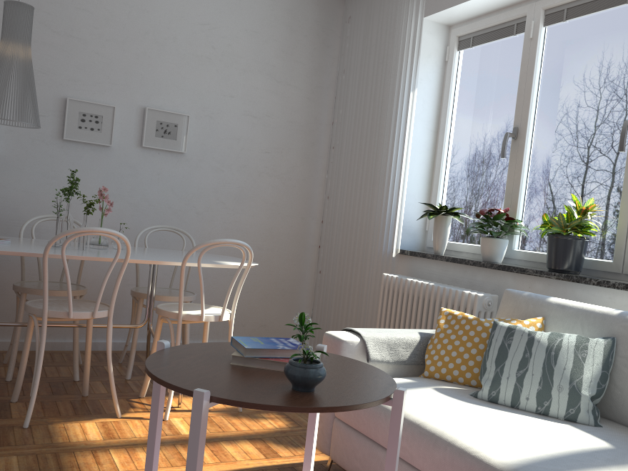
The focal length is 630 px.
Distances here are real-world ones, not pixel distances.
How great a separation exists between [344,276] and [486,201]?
4.06 feet

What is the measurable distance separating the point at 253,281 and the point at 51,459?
2537 millimetres

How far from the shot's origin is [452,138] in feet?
13.7

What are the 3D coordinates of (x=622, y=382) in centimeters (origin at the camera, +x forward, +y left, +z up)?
(221, -109, -52)

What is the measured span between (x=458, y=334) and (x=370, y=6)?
284 cm

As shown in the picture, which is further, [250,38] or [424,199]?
[250,38]

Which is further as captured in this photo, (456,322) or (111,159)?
(111,159)

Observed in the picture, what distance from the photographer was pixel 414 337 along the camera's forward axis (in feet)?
8.86

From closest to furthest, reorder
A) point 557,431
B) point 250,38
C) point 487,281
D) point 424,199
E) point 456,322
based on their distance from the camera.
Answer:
1. point 557,431
2. point 456,322
3. point 487,281
4. point 424,199
5. point 250,38

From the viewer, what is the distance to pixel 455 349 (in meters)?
2.58

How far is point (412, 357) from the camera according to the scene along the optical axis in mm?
2661

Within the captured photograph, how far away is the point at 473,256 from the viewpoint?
3863 millimetres

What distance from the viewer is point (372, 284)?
4266 mm

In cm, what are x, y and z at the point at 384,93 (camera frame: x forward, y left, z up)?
(433, -48, 96)

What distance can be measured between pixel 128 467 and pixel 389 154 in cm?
256

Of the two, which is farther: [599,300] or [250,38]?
[250,38]

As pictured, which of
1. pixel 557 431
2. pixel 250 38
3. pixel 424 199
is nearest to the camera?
pixel 557 431

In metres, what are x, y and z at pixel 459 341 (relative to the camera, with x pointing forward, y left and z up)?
(2.60, -0.60, -0.44)

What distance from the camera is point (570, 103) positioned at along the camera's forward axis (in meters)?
3.36

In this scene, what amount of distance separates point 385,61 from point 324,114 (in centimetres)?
87

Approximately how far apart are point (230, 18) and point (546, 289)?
119 inches

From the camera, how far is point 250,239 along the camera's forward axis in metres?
4.88

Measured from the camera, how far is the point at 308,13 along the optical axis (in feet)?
16.3
